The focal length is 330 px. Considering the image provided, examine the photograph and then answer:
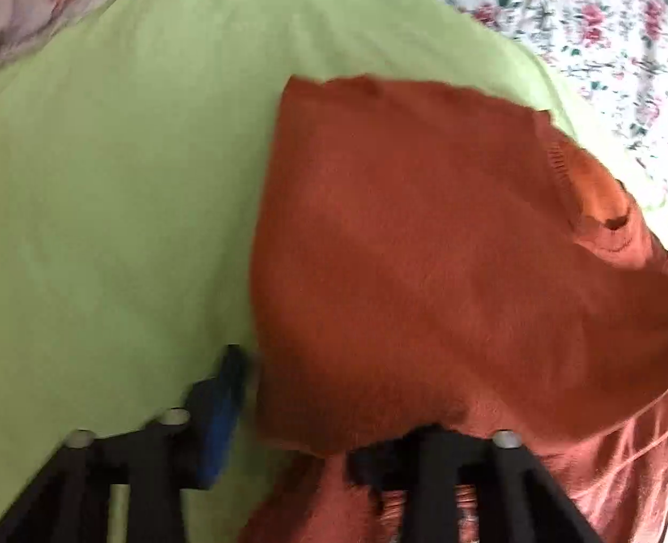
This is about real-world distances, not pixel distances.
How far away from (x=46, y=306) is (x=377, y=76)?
0.25 metres

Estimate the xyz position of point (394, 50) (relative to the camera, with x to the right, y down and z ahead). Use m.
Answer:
(0.054, -0.177, 0.221)

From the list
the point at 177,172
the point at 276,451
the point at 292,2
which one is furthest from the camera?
the point at 292,2

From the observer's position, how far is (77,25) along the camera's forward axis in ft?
0.53

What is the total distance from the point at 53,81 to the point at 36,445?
23.5cm

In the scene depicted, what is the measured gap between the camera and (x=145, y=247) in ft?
0.42

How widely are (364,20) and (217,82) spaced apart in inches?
5.87

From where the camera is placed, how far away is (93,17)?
16.8cm

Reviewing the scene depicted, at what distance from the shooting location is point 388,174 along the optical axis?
0.498ft

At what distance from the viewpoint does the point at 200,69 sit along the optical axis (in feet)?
0.56

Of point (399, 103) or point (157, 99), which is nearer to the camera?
point (157, 99)

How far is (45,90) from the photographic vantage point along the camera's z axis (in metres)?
0.14

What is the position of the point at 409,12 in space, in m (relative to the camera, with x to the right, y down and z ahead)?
(0.081, -0.245, 0.238)

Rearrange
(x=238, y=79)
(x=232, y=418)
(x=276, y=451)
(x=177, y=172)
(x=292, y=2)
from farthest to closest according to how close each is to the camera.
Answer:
(x=292, y=2) > (x=238, y=79) > (x=177, y=172) > (x=276, y=451) > (x=232, y=418)

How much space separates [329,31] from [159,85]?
0.452 feet

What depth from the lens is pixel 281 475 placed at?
0.378ft

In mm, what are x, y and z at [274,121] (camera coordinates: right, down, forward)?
(-32, -85, 171)

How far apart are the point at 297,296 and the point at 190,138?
0.11 m

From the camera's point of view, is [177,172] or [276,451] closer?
[276,451]

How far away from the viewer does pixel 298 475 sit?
0.372 ft

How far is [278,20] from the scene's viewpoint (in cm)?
20.2

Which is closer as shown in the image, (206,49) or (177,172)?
(177,172)

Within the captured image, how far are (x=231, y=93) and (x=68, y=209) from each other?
11.5 cm
